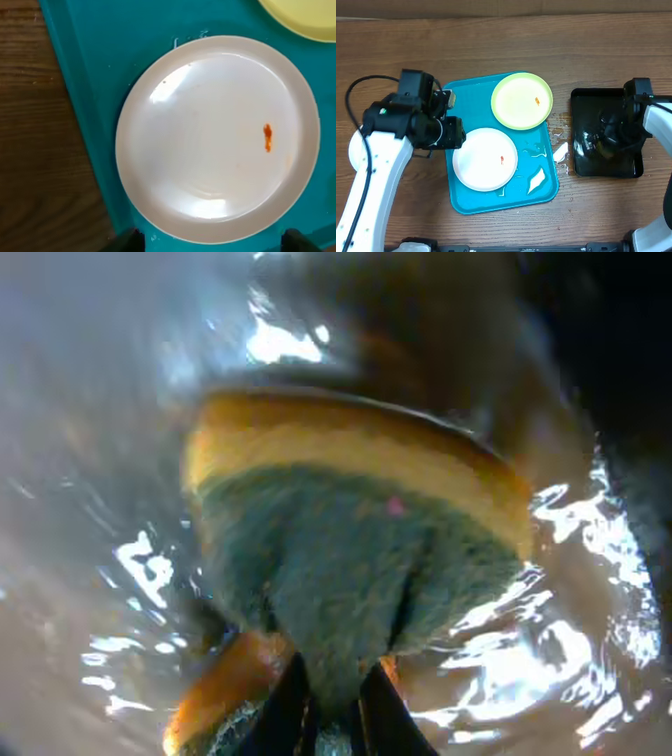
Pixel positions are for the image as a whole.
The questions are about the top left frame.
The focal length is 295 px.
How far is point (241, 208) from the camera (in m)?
0.291
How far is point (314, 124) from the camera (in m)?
0.284
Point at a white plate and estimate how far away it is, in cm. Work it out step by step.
Pixel: (218, 138)
Opposite edges: (142, 214), (292, 64)
Apparent size = sqrt((292 - 142)^2 + (214 - 64)^2) = 212 px
Actual size: about 18.8 cm
Depth = focal length * actual size / apparent size = 295 * 18.8 / 212 = 26.2 cm
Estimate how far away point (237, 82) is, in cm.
26.3
